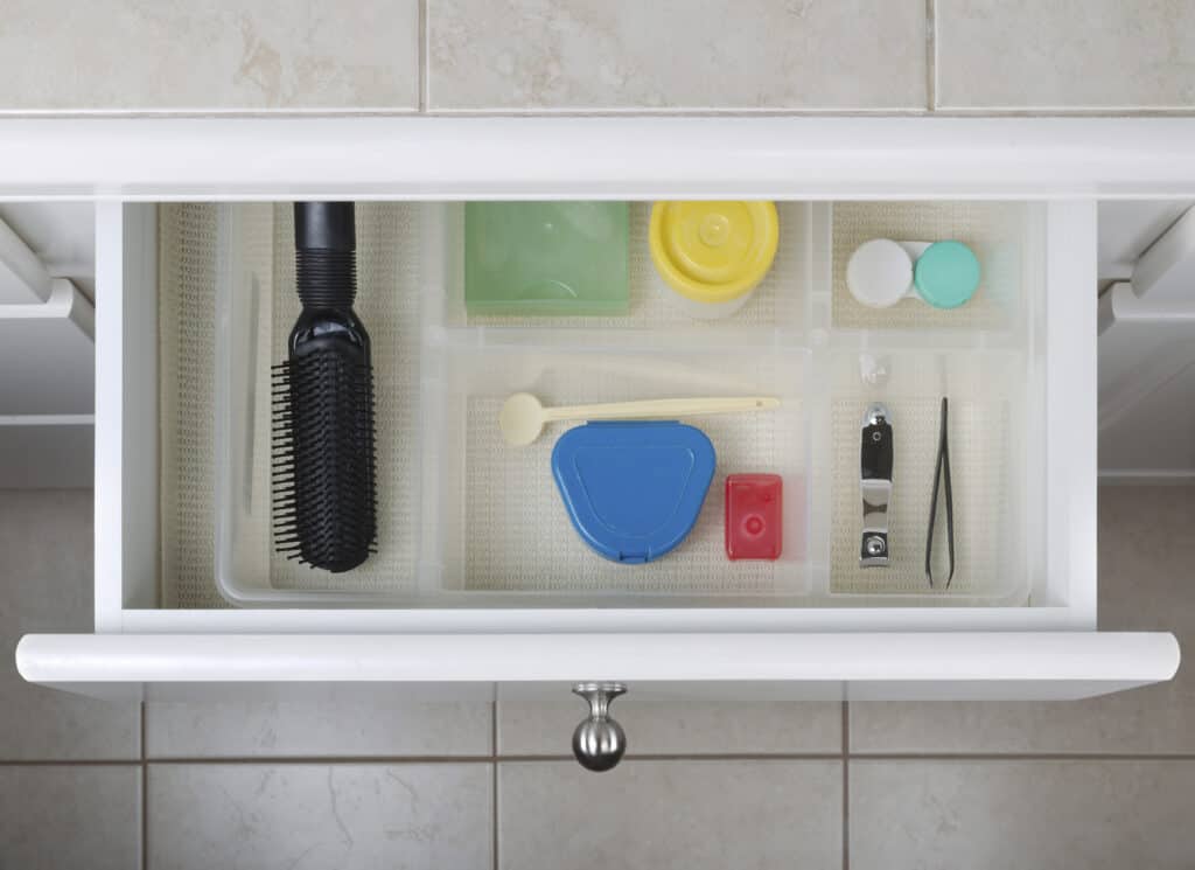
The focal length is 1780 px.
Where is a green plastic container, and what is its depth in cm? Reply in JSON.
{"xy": [546, 258], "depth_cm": 90.4}
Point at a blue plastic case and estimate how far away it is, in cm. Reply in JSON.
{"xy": [634, 485], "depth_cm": 87.5}
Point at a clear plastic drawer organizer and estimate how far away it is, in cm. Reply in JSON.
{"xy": [643, 352], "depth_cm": 89.2}
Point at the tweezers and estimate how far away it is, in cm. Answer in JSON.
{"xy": [949, 500], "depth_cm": 87.8}
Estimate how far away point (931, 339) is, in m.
0.882
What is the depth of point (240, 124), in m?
0.789
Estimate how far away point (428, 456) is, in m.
0.883
